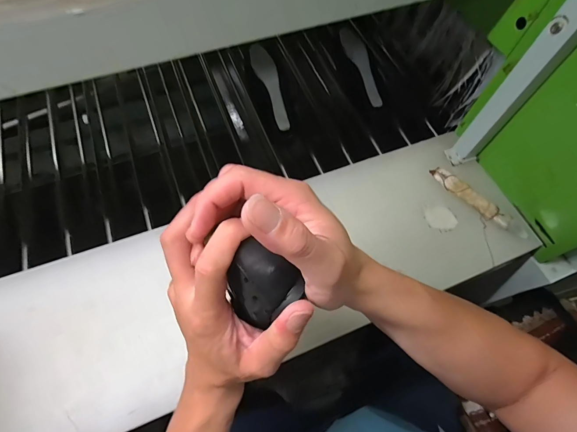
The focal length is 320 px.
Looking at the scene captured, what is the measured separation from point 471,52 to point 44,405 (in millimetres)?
766

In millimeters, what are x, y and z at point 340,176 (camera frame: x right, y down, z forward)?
(95, -72, 587)

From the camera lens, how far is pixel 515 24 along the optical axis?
1.382 feet

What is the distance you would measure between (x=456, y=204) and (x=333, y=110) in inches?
11.33

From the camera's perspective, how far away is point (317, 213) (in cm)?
22.3

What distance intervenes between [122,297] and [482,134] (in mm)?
585

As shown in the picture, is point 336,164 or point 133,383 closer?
point 133,383

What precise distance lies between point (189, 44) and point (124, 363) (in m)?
0.392

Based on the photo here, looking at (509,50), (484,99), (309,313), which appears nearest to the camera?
(309,313)

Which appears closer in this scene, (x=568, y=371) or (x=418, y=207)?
(x=568, y=371)

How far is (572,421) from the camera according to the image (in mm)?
278

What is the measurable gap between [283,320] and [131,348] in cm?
30.6

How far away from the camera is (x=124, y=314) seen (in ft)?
1.434

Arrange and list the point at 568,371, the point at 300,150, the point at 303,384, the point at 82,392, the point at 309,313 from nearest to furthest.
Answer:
the point at 309,313, the point at 568,371, the point at 82,392, the point at 300,150, the point at 303,384

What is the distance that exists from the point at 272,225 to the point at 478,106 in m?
0.502

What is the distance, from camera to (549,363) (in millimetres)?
314

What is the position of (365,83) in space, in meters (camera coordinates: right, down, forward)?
(0.152, -0.265, 0.638)

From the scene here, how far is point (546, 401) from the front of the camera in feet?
0.965

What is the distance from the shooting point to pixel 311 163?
616mm

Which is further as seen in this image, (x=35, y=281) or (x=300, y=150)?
(x=300, y=150)

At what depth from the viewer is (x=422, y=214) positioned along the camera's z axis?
0.505 meters

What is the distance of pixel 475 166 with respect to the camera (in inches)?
21.53

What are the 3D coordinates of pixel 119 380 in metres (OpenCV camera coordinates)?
(-0.208, 0.203, 0.402)
